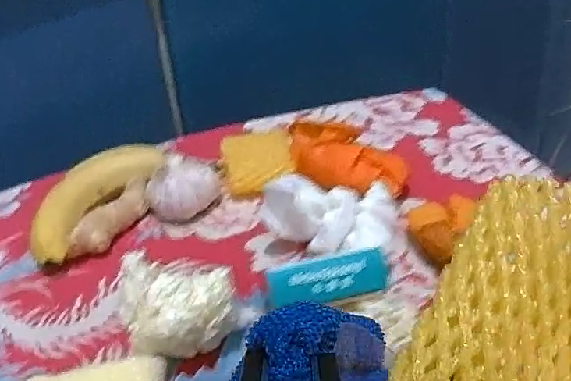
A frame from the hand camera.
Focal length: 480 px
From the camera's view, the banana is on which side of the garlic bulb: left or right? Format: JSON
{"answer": "left"}

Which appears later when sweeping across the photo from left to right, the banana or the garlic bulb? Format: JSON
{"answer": "the garlic bulb"}

